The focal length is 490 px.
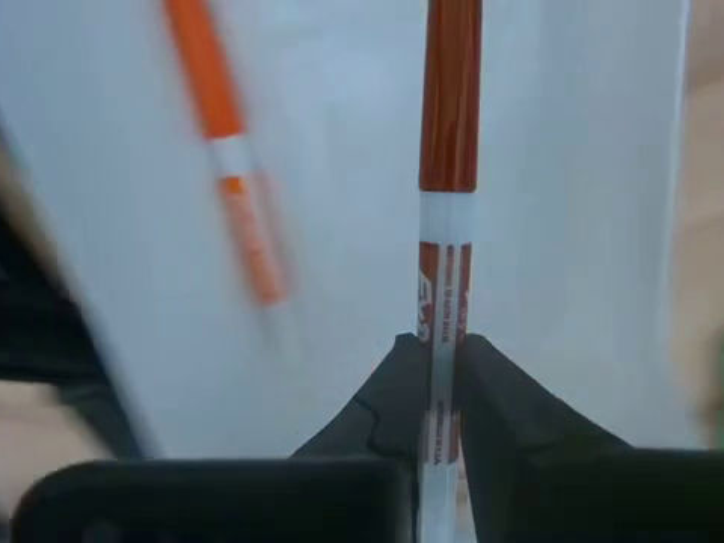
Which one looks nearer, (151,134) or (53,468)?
(151,134)

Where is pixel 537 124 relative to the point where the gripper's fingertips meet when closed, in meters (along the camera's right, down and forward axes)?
(0.043, -0.069, 0.056)

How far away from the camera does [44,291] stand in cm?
21.1

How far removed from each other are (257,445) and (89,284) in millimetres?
104

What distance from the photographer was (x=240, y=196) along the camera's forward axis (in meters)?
0.185

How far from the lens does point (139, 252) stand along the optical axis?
0.654 ft

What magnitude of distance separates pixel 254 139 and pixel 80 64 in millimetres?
63

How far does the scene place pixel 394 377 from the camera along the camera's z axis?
0.082 metres

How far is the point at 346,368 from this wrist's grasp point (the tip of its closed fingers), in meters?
0.109

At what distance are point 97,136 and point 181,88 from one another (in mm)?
39

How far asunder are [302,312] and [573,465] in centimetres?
15.7

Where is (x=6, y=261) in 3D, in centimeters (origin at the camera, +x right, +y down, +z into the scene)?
(-14.5, -0.4, 20.7)

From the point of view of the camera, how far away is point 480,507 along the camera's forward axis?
79mm

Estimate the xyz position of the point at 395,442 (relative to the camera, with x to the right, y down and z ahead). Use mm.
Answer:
(4, 21, 61)

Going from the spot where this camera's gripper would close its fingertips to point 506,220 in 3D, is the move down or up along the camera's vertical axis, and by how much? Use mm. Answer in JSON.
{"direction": "up", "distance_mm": 38}

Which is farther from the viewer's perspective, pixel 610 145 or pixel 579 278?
pixel 579 278

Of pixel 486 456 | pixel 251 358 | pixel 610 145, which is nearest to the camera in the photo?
pixel 486 456

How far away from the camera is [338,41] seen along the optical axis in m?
0.161

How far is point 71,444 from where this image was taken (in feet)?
0.796

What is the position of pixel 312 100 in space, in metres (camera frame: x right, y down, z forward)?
(-0.017, -0.059, 0.169)

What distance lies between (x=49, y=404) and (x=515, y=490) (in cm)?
24.1

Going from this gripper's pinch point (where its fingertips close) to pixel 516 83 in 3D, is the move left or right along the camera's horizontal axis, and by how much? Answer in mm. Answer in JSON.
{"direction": "right", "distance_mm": 35}

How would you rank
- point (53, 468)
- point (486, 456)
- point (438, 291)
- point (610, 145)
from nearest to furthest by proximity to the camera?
point (486, 456) → point (438, 291) → point (610, 145) → point (53, 468)

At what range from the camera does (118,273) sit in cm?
20.5

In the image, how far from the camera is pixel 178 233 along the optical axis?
0.635ft

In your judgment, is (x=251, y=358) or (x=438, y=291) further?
(x=251, y=358)

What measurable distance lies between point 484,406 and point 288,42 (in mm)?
138
